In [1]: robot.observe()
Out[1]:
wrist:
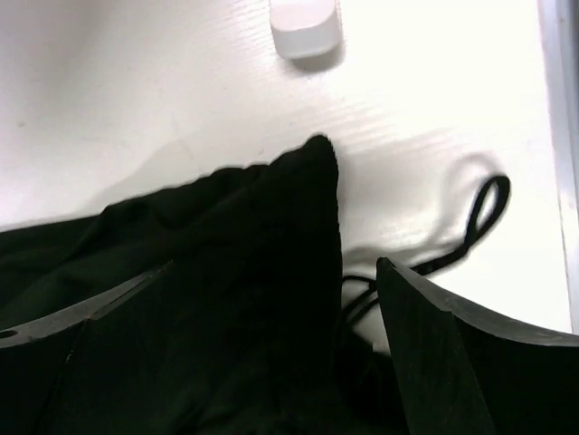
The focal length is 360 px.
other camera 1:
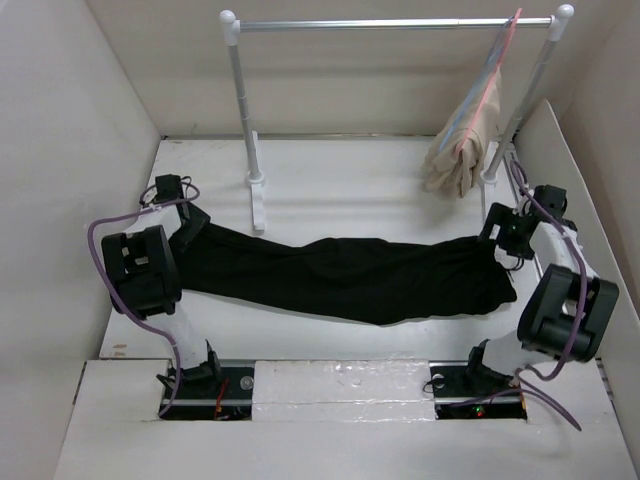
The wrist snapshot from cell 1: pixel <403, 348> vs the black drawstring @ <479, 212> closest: Pixel <403, 348>
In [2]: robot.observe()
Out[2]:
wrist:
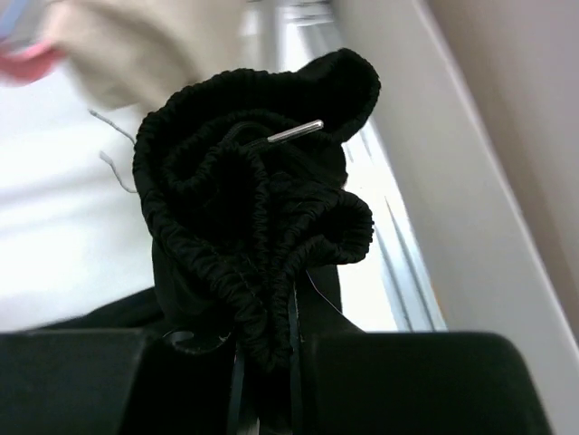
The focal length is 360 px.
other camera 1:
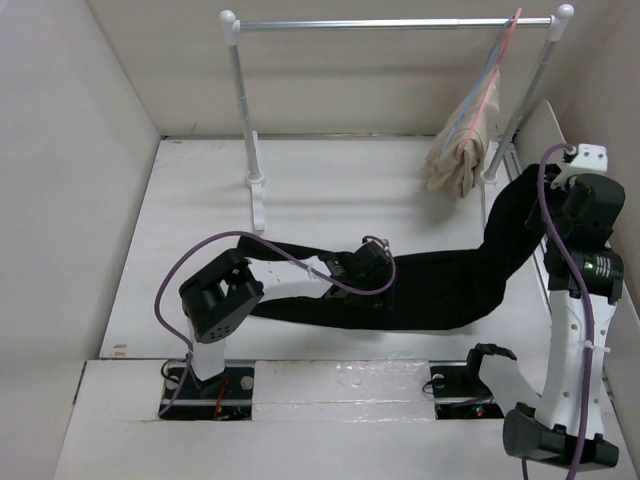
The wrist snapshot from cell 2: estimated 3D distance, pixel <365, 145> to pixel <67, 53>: 406 mm
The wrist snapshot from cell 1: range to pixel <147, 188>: 215 mm
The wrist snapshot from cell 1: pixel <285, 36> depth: 150 mm
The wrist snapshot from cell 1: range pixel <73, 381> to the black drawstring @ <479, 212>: 182 mm
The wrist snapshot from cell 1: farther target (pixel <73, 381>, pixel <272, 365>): Pixel <272, 365>
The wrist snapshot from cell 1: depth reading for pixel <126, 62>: 191 mm
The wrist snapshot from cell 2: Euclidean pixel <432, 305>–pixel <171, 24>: 432 mm
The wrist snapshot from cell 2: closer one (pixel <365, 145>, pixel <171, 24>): Pixel <171, 24>
